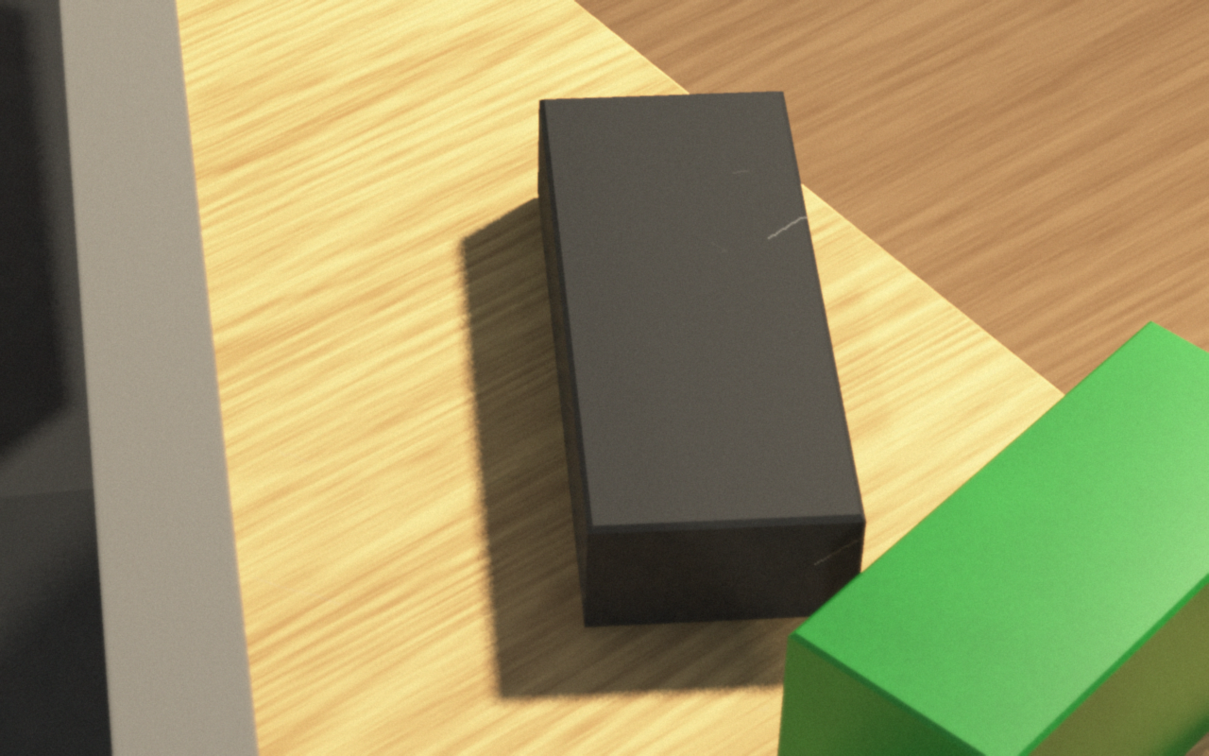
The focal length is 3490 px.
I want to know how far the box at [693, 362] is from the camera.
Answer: About 49.6 centimeters.
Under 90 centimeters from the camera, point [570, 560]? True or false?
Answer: True.
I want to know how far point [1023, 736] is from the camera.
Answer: About 42.3 centimeters.
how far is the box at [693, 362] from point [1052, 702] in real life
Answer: About 9.1 centimeters.
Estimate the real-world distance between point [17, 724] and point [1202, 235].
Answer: About 143.5 centimeters.
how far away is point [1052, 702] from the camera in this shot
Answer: About 42.7 centimeters.
